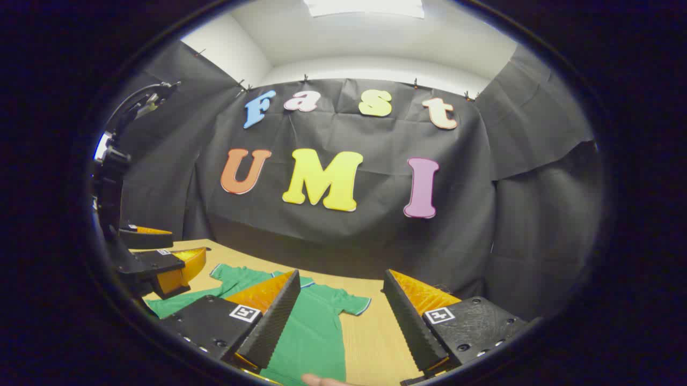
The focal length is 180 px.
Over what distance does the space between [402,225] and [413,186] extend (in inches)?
7.84

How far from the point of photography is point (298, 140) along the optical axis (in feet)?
2.837

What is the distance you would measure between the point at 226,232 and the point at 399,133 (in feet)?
3.676

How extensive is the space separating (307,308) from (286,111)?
1156 millimetres

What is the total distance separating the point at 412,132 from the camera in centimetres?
79.9

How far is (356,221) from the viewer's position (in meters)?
0.731

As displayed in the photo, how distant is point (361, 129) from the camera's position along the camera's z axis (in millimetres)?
848

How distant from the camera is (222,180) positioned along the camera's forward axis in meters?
0.820

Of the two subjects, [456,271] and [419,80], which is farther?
[419,80]

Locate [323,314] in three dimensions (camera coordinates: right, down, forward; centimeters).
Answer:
(-6.4, 38.4, 38.1)

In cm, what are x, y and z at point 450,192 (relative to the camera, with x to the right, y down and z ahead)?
(48.7, -2.7, 69.1)

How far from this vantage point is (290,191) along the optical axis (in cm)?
79.5

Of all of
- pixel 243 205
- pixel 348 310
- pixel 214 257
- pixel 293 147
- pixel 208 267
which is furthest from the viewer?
pixel 293 147

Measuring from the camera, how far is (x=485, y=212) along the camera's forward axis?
0.620 metres

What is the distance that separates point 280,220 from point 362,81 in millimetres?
1134

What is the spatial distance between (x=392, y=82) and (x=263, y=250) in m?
1.412

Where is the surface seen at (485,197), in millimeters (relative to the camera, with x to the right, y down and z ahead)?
(698, -5, 637)

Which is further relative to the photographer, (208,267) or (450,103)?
(450,103)

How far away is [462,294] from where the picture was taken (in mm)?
564

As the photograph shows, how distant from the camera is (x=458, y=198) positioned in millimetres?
678

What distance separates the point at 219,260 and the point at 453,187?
1143 mm

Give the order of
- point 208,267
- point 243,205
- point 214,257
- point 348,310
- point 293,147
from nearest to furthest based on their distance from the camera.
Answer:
point 348,310, point 208,267, point 214,257, point 243,205, point 293,147

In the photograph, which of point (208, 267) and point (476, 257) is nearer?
point (208, 267)
